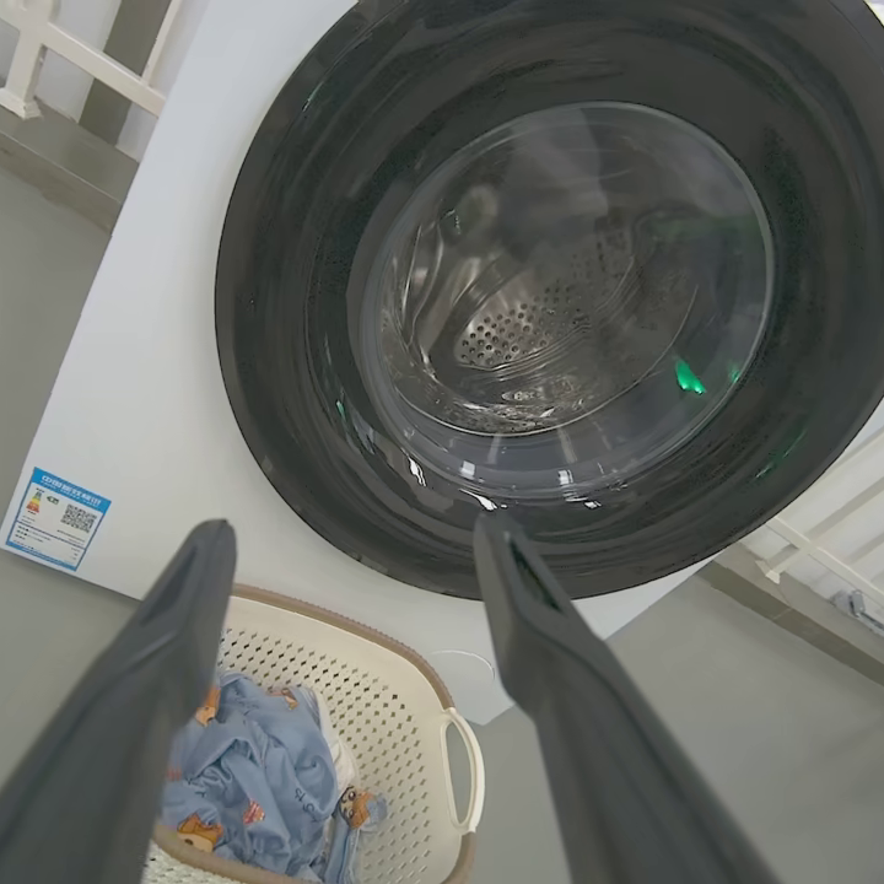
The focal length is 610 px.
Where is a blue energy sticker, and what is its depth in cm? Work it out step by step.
Location: (59, 513)
Edge pixels: (20, 506), (92, 537)
Size in the image = √((92 - 20)² + (537 - 506)²) = 78 px
Real size ≈ 6.4 cm
Depth = focal length × real size / size in the image = 610 × 6.4 / 78 = 50.1 cm
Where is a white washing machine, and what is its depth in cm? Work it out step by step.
Location: (534, 247)
Edge pixels: (146, 153), (860, 427)
Size in the image = √((860 - 146)² + (427 - 153)²) = 765 px
Real size ≈ 52.4 cm
Depth = focal length × real size / size in the image = 610 × 52.4 / 765 = 41.8 cm
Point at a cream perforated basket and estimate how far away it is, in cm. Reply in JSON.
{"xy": [289, 642], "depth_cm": 56.0}
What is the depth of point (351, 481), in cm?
46.5
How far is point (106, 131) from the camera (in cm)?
112.6
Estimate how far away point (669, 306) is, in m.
0.456
